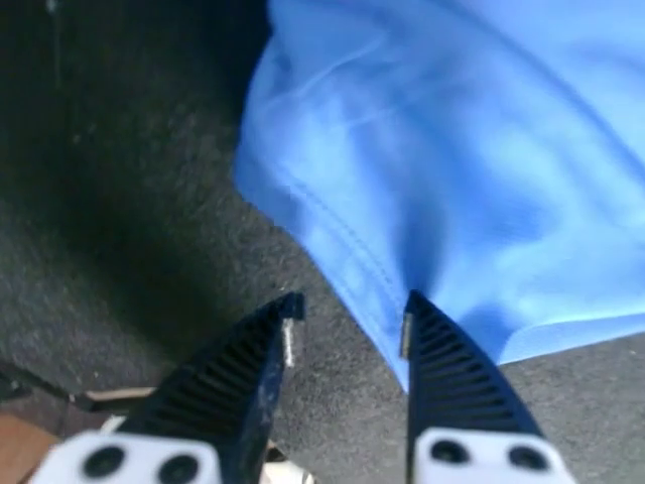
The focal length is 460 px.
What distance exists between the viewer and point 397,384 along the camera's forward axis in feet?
0.606

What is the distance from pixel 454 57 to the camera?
0.374 ft

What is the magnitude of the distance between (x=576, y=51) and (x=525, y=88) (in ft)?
0.044

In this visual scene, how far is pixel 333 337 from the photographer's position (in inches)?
6.89

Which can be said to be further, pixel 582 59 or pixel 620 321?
pixel 620 321

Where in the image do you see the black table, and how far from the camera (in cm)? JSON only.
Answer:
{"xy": [122, 202], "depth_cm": 15.1}

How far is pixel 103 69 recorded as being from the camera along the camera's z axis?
0.126 meters

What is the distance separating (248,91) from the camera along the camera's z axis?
0.124 m

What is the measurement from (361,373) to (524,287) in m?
0.073

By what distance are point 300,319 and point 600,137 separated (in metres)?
0.092

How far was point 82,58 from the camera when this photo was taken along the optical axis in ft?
0.410

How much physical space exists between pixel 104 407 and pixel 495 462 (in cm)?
20.4

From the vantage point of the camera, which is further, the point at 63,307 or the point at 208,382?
the point at 63,307

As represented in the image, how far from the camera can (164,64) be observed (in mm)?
124

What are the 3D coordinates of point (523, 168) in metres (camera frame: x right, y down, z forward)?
(0.055, -0.018, 0.124)

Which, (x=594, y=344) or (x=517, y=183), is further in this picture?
(x=594, y=344)

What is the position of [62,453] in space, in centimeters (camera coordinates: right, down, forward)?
(-4.0, 3.4, 7.2)

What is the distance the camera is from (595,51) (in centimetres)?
10.9
